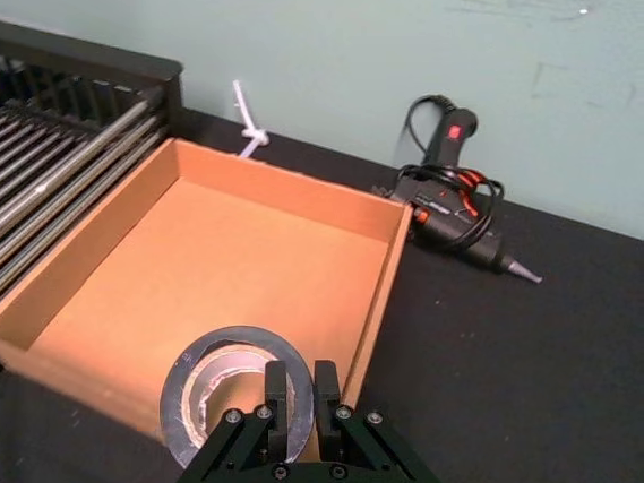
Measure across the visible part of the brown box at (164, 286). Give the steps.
Real size ≈ 20.0 cm
Edge pixels: (51, 253), (372, 347)
Size in pixels = √((372 − 51)² + (347 − 253)²) = 334 px
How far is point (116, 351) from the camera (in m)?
0.273
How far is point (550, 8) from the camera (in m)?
0.299
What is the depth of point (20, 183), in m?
0.362
